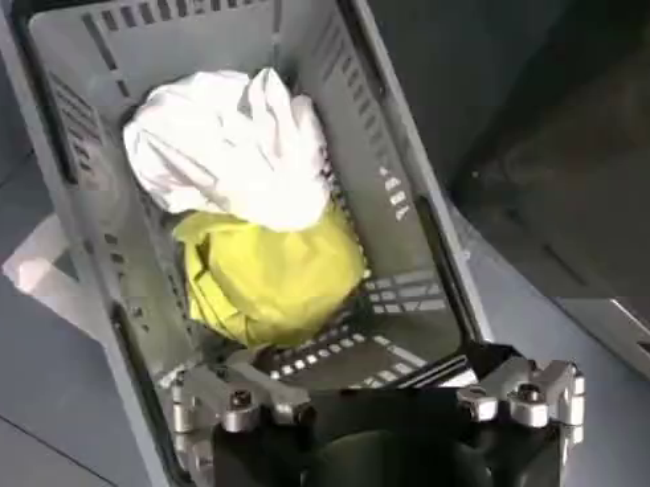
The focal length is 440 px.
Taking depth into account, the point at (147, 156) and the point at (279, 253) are 0.159 meters apart.
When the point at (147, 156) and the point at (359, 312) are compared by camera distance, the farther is the point at (359, 312).
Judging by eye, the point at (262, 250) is 0.444 meters from the camera.
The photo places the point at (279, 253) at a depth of 0.446 meters.
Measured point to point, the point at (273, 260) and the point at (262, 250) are 0.014 meters apart.
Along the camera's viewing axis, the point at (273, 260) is 0.444 meters out.
